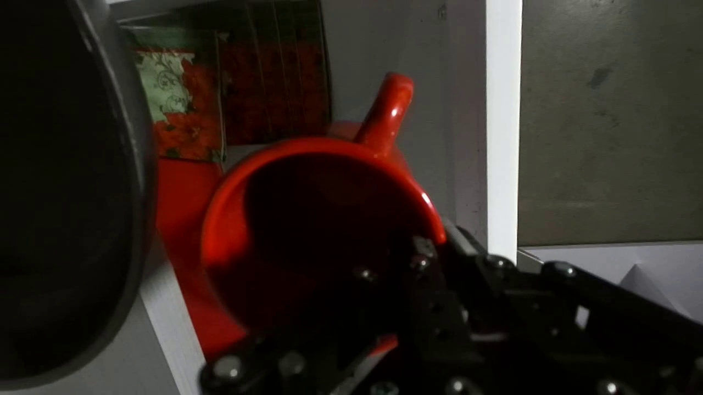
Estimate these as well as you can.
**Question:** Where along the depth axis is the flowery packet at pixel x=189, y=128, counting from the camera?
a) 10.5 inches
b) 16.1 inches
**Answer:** b)

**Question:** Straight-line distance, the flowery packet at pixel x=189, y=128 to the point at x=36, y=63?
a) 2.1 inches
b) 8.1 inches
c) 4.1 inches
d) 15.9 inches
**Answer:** b)

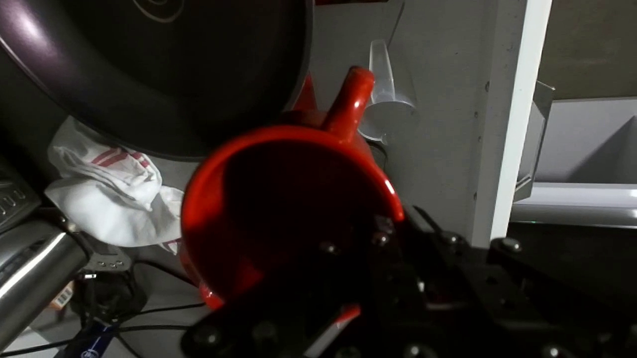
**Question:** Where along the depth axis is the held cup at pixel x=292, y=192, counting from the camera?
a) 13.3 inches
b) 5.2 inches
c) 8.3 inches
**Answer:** c)

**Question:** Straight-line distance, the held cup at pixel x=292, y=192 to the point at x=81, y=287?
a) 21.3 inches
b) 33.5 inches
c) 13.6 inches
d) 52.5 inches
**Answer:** b)

